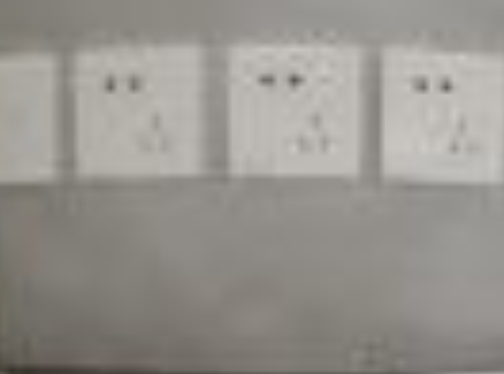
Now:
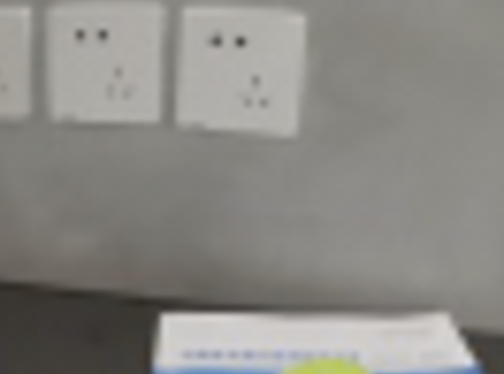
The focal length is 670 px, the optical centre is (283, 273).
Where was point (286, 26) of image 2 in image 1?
[491, 70]
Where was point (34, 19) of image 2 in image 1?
[206, 61]
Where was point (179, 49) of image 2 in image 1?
[382, 95]
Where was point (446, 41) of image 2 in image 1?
out of view
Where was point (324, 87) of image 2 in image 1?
out of view
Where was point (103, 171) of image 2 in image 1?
[289, 235]
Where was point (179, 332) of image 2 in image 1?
out of view
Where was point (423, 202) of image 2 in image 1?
out of view
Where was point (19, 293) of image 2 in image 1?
out of view
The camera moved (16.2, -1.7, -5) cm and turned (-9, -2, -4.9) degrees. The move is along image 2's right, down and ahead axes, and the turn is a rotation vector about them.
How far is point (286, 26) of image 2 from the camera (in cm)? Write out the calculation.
Same point in image 1: (491, 70)
Lens distortion: too large to triangulate
Depth ≈ 43.6 cm
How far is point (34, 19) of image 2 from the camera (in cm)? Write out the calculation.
Same point in image 1: (206, 61)
Lens distortion: too large to triangulate
Depth ≈ 44.6 cm
